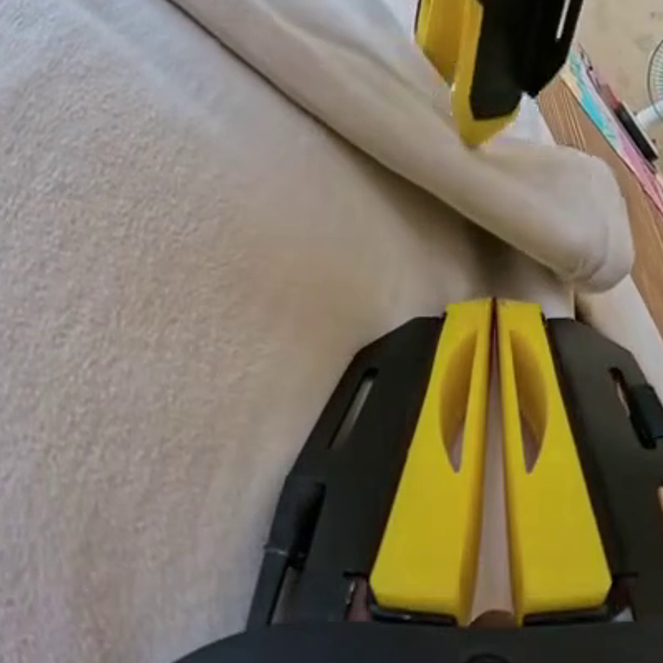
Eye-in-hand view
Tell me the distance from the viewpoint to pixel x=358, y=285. roughly 136mm
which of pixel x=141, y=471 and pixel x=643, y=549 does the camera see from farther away pixel x=141, y=471
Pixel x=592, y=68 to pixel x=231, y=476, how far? roughly 1523mm
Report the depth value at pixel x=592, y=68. roughly 1117mm
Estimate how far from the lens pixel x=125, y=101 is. roughly 105mm
